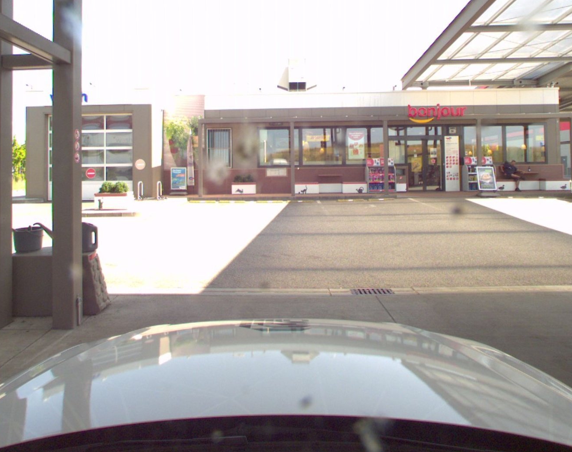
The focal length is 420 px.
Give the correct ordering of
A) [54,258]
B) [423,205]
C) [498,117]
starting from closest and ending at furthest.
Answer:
[54,258] < [423,205] < [498,117]

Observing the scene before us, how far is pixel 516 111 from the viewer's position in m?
18.0

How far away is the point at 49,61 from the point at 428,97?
17.1m

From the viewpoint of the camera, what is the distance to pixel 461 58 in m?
15.0

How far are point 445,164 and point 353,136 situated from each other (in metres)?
4.07

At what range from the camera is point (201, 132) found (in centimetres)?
1780

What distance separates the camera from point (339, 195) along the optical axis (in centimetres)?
1666

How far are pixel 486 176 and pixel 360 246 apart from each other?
36.2 feet

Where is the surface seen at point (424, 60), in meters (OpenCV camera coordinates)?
(5.12, -6.07, 15.20)

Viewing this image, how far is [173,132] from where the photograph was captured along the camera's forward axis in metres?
18.0

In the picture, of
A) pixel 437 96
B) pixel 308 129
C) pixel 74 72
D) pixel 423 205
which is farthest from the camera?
pixel 308 129

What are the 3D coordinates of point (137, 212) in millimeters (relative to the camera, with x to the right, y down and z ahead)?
(-4203, -397, 11773)

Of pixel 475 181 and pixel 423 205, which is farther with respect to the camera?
pixel 475 181

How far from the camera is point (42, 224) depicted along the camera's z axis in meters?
4.31

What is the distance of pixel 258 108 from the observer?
705 inches

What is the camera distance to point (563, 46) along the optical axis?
1481cm

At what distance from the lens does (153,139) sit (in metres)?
16.5

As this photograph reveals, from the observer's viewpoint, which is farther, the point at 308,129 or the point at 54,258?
the point at 308,129

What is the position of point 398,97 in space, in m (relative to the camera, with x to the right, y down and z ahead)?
(4.85, -5.50, 17.90)

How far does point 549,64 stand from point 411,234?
13.6 meters

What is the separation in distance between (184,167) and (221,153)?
1709mm

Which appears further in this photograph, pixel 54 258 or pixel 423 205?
pixel 423 205

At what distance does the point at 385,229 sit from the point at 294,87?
12.8 meters
